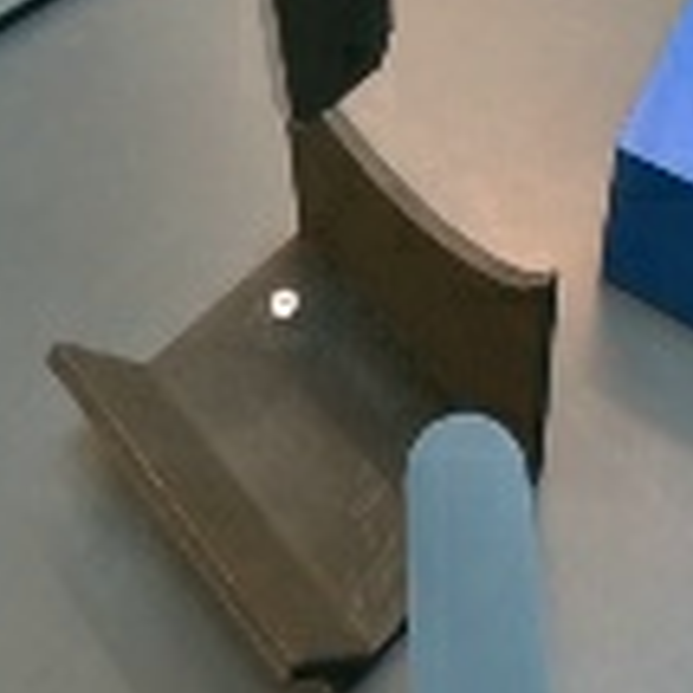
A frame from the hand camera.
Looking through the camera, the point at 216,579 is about 11.2 inches away.
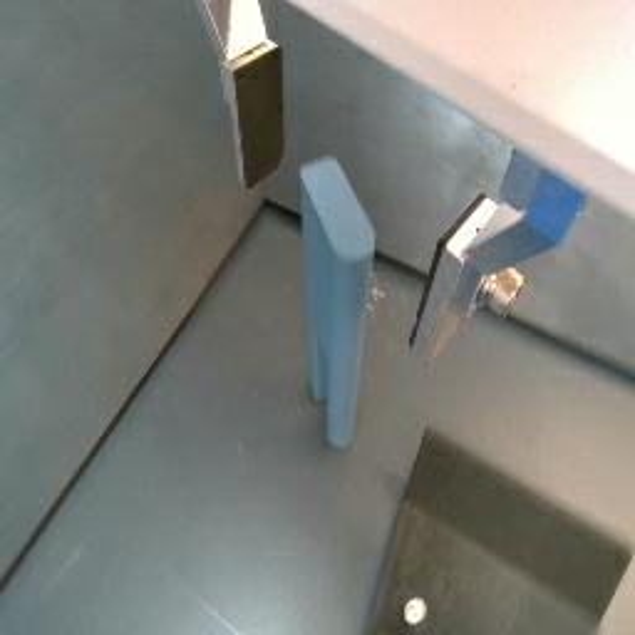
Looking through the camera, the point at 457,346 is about 12.6 inches away.
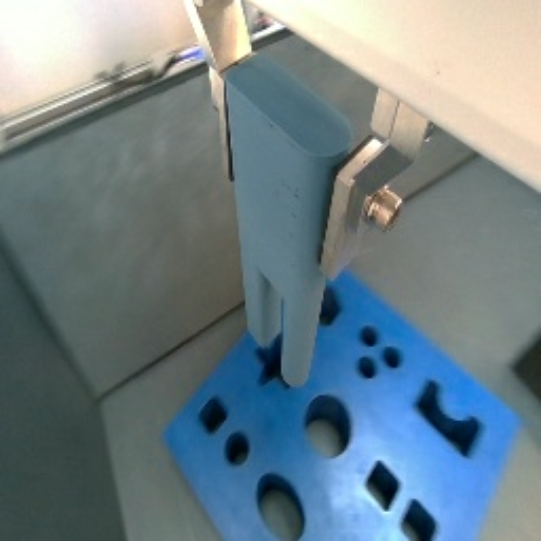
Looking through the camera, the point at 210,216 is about 15.5 inches away.
